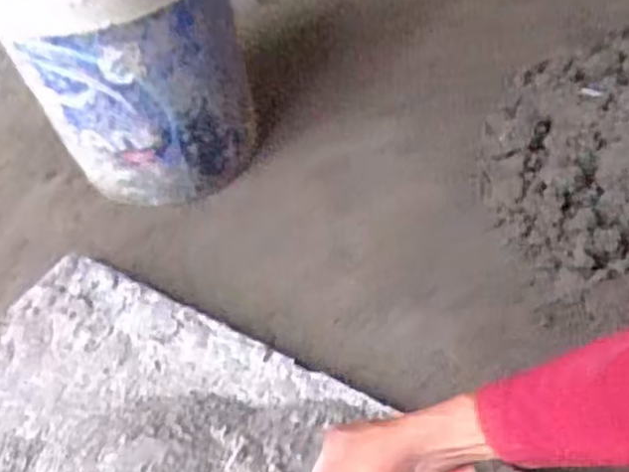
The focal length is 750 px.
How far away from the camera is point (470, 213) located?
3.160ft

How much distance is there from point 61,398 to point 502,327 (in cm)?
49.3

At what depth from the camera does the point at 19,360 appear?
0.871 m

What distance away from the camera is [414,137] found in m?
1.073

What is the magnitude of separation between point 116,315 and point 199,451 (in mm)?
244

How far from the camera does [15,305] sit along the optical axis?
0.922m

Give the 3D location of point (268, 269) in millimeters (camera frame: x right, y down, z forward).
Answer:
(-54, 46, 966)

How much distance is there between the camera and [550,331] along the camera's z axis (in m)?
0.828

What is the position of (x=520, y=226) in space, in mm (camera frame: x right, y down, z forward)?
(257, -11, 927)

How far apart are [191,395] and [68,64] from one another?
1.254 ft

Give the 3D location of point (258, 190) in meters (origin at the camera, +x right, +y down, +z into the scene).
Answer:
(-0.071, -0.056, 1.074)

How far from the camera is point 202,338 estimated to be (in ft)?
2.860

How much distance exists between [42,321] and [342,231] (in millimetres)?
377

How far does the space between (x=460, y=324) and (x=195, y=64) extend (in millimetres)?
432

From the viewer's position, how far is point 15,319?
910mm

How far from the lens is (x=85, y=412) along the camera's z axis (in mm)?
814

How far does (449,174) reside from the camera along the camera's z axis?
101.5 centimetres

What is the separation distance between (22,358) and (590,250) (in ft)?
2.154
